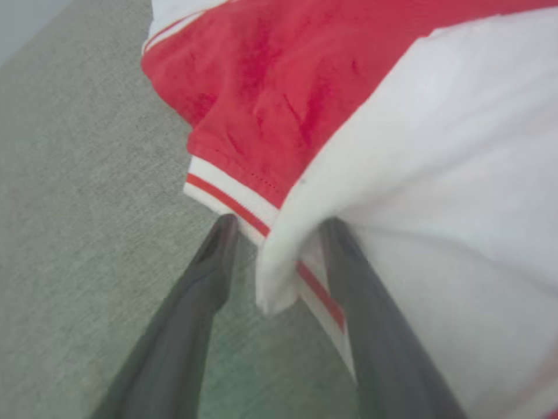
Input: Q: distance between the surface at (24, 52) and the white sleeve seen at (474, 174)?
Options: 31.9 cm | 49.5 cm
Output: 31.9 cm
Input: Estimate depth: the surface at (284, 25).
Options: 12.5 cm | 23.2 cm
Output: 12.5 cm
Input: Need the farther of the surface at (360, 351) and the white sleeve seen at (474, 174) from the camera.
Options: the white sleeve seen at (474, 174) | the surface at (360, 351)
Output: the white sleeve seen at (474, 174)
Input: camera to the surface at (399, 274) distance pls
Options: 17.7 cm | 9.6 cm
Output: 9.6 cm
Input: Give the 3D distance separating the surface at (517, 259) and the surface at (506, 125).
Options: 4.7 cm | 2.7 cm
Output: 4.7 cm
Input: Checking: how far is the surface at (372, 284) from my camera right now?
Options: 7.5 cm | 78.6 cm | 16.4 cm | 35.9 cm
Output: 7.5 cm
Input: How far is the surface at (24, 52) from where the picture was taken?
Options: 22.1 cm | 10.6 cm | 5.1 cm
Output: 22.1 cm
